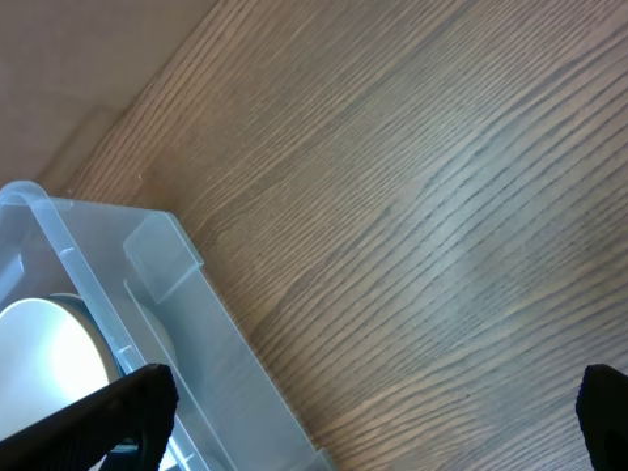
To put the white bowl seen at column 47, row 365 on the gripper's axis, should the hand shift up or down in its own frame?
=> down
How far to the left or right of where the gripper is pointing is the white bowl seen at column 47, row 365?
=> 29.8 cm left
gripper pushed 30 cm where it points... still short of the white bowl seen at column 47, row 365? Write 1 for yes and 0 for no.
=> 0
